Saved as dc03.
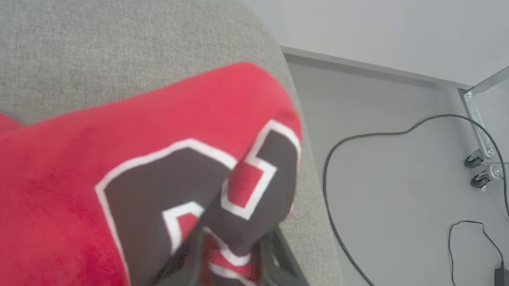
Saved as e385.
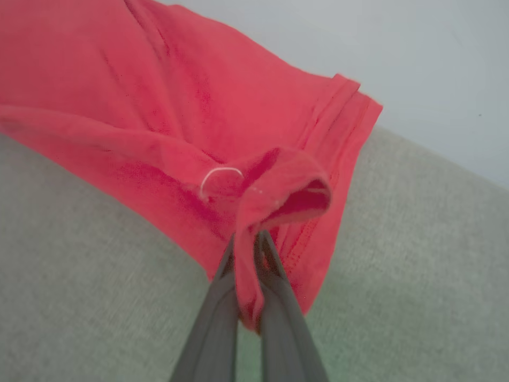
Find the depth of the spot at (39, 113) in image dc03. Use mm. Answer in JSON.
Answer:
{"value_mm": 173}
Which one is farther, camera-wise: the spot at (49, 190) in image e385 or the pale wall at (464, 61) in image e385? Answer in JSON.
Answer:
{"value": "pale wall at (464, 61) in image e385"}
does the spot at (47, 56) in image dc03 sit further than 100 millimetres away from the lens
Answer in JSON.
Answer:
{"value": true}
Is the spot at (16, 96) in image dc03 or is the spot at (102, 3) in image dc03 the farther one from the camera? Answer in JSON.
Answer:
{"value": "spot at (102, 3) in image dc03"}
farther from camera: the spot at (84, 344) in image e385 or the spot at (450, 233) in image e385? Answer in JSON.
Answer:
{"value": "spot at (450, 233) in image e385"}
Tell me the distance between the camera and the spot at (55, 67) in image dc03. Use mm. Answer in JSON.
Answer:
{"value_mm": 193}
